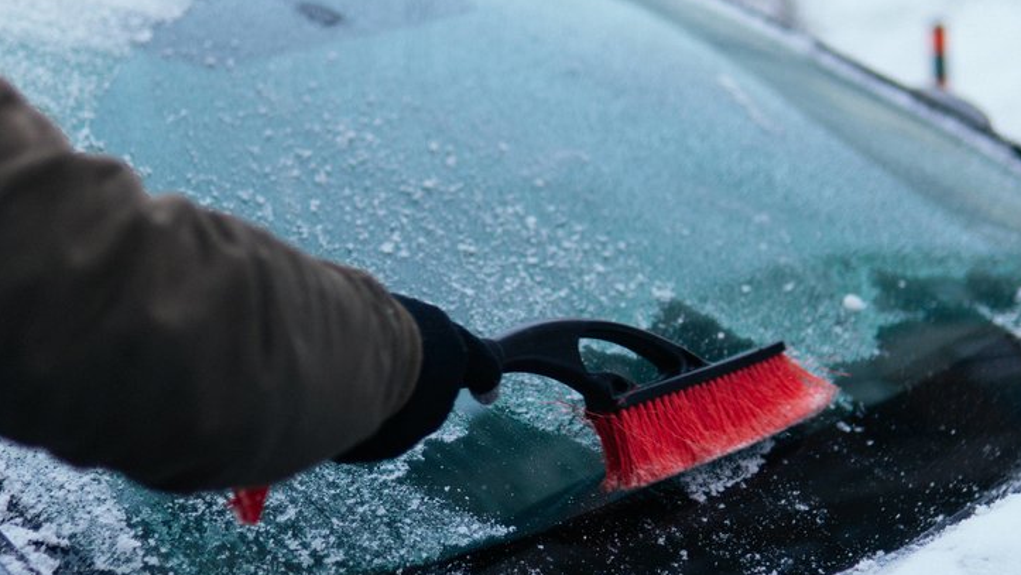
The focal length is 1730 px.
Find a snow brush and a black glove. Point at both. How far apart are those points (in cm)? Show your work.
Snow brush: at (653, 406), depth ~ 143.7 cm
Black glove: at (431, 384), depth ~ 112.8 cm
Difference across the image ~ 17.6 cm
Depth difference = 143.7 - 112.8 = 30.9 cm
Total distance = sqrt(difference across the image**2 + depth difference**2) = sqrt(17.6**2 + 30.9**2) = 35.6 cm
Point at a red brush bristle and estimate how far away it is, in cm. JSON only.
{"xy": [706, 421], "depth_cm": 147.1}
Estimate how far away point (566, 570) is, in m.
1.306
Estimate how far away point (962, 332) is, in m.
1.685
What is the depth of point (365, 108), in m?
1.690
